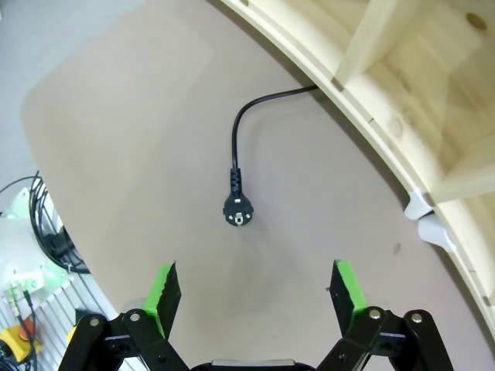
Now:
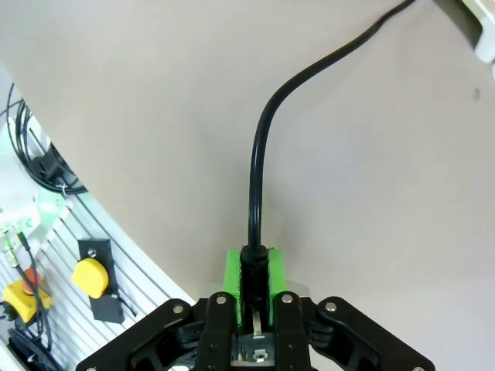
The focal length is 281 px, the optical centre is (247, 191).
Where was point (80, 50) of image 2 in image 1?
[102, 179]
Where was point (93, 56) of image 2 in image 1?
[112, 189]
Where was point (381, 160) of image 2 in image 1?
[307, 301]
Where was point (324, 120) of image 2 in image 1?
[270, 272]
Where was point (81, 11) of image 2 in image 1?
[104, 142]
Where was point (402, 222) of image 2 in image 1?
[319, 341]
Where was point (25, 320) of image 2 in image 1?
[18, 359]
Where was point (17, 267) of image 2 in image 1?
[18, 316]
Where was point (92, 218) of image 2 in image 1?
[90, 294]
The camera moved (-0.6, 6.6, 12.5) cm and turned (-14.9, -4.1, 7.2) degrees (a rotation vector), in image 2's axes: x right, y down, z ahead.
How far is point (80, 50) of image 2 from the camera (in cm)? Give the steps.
Match in image 1: (102, 179)
Lens distortion: too large to triangulate
Depth ≈ 24.1 cm
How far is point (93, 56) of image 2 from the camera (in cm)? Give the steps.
Match in image 1: (112, 189)
Lens distortion: too large to triangulate
Depth ≈ 24.0 cm
